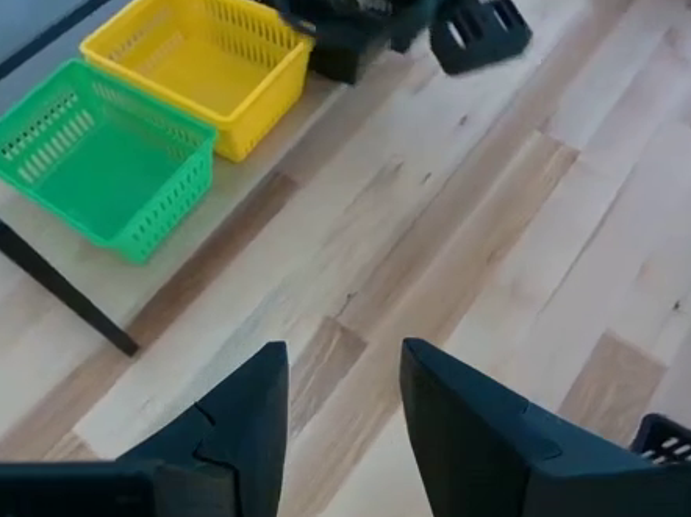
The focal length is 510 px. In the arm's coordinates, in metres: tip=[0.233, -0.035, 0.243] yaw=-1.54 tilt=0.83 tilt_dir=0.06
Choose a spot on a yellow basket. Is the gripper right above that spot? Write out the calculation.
Yellow basket: pixel (199, 44)
Going straight down, the gripper lands at: (324, 483)
Offset right in the image ~ -0.106 m
Offset up in the image ~ 0.366 m
Image right, in the arm's axes = (cos(yaw), sin(yaw)) = (cos(-1.54), sin(-1.54)) = (0.031, -1.000)
Image up, in the arm's axes = (-sin(yaw), cos(yaw)) = (1.000, 0.031)
Move = offset right * image right + offset up * image up = -0.106 * (0.031, -1.000) + 0.366 * (1.000, 0.031) = (0.363, 0.117) m
Target = tip + move = (0.233, -0.035) + (0.363, 0.117) = (0.596, 0.082) m
Distance to move = sqrt(0.363**2 + 0.117**2) = 0.381 m
Lined up (within 0.02 m)? 0.381 >= 0.02, so no
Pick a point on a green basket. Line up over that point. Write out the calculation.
Green basket: pixel (94, 147)
Going straight down, the gripper lands at: (324, 483)
Offset right in the image ~ -0.191 m
Offset up in the image ~ 0.264 m
Image right, in the arm's axes = (cos(yaw), sin(yaw)) = (cos(-1.54), sin(-1.54)) = (0.031, -1.000)
Image up, in the arm's axes = (-sin(yaw), cos(yaw)) = (1.000, 0.031)
Move = offset right * image right + offset up * image up = -0.191 * (0.031, -1.000) + 0.264 * (1.000, 0.031) = (0.258, 0.199) m
Target = tip + move = (0.233, -0.035) + (0.258, 0.199) = (0.491, 0.164) m
Distance to move = sqrt(0.258**2 + 0.199**2) = 0.326 m
Lined up before moving (within 0.02 m)? 0.326 >= 0.02, so no
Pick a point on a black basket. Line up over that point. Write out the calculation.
Black basket: pixel (668, 442)
Going straight down, the gripper lands at: (324, 483)
Offset right in the image ~ 0.203 m
Offset up in the image ~ 0.016 m
Image right, in the arm's axes = (cos(yaw), sin(yaw)) = (cos(-1.54), sin(-1.54)) = (0.031, -1.000)
Image up, in the arm's axes = (-sin(yaw), cos(yaw)) = (1.000, 0.031)
Move = offset right * image right + offset up * image up = 0.203 * (0.031, -1.000) + 0.016 * (1.000, 0.031) = (0.022, -0.203) m
Target = tip + move = (0.233, -0.035) + (0.022, -0.203) = (0.255, -0.238) m
Distance to move = sqrt(0.022**2 + (-0.203)**2) = 0.204 m
Lined up before moving (within 0.02 m)? 0.204 >= 0.02, so no
